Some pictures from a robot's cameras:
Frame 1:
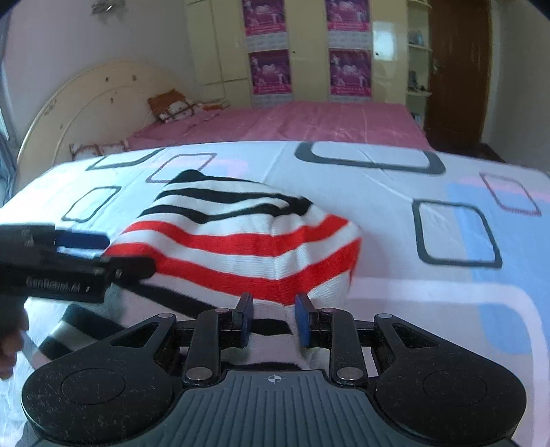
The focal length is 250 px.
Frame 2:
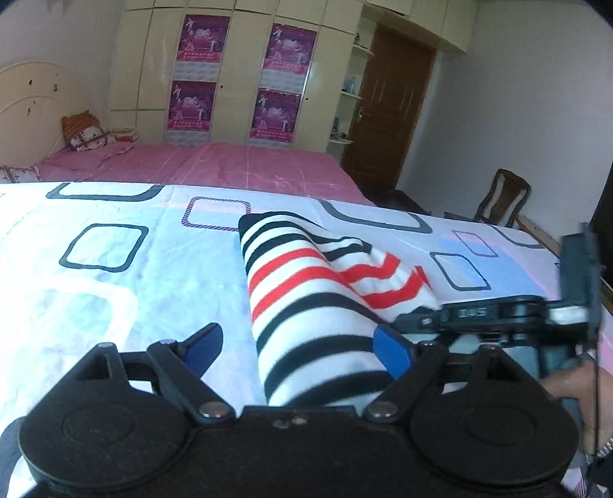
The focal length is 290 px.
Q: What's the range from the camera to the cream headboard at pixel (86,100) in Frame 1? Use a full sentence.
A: The picture puts the cream headboard at pixel (86,100) in Frame 1 at a depth of 108 cm.
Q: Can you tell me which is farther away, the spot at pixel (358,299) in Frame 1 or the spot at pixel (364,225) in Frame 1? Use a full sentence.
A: Between the spot at pixel (358,299) in Frame 1 and the spot at pixel (364,225) in Frame 1, the greater distance from the camera belongs to the spot at pixel (364,225) in Frame 1.
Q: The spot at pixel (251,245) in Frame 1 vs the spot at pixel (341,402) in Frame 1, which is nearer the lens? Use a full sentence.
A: When the spot at pixel (251,245) in Frame 1 and the spot at pixel (341,402) in Frame 1 are compared by distance to the camera, the closer is the spot at pixel (341,402) in Frame 1.
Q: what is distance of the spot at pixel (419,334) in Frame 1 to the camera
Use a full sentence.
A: From where the picture was taken, the spot at pixel (419,334) in Frame 1 is about 7 cm away.
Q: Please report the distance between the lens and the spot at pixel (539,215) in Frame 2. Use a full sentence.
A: The spot at pixel (539,215) in Frame 2 has a depth from the camera of 158 cm.
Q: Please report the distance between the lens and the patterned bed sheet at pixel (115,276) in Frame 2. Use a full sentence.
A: Measured from the camera, the patterned bed sheet at pixel (115,276) in Frame 2 is 27 cm away.
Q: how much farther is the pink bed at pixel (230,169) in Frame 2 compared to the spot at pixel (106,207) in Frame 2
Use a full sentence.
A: The camera's distance to the pink bed at pixel (230,169) in Frame 2 is greater than its distance to the spot at pixel (106,207) in Frame 2 by 94 cm.
